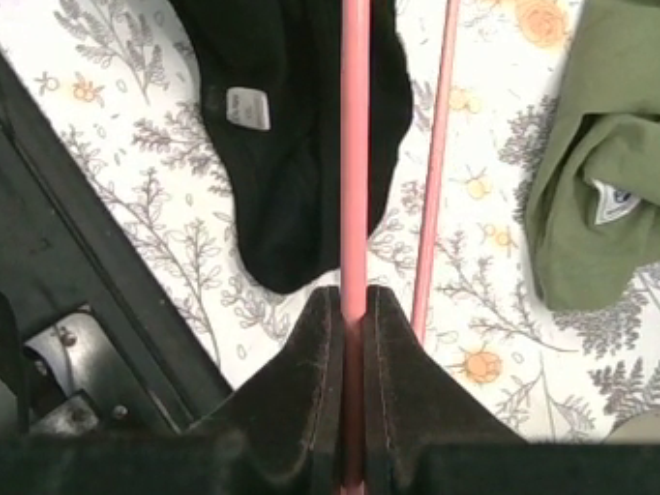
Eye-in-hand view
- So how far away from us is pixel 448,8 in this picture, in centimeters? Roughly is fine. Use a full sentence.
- From the lens, pixel 448,8 is about 38 centimeters away.
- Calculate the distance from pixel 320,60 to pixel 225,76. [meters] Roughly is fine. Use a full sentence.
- distance from pixel 320,60 to pixel 225,76 is roughly 0.04 meters
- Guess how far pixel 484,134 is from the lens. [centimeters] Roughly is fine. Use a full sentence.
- From where the picture was taken, pixel 484,134 is about 39 centimeters away.
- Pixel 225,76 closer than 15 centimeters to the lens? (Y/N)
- N
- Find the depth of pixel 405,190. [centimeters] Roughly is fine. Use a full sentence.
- Relative to the camera, pixel 405,190 sits at a depth of 38 centimeters.
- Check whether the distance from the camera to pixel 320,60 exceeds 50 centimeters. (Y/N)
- N
